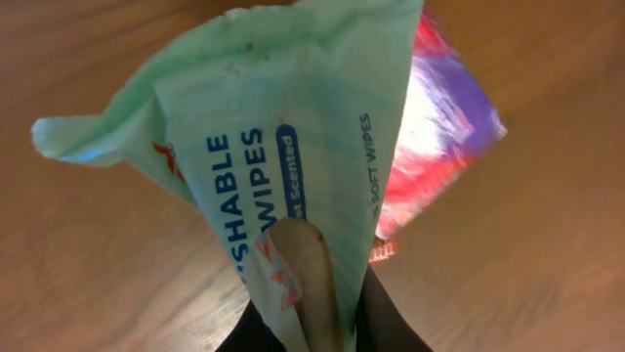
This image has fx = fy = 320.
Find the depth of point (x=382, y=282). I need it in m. Approx. 0.267 m.
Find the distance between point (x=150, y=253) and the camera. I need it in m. Approx. 0.238 m.
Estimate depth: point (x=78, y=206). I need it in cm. Approx. 22.7 cm.
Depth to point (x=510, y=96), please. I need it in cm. Approx. 26.5 cm.
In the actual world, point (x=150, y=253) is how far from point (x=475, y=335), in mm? Approx. 288 mm.
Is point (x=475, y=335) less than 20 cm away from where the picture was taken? No.
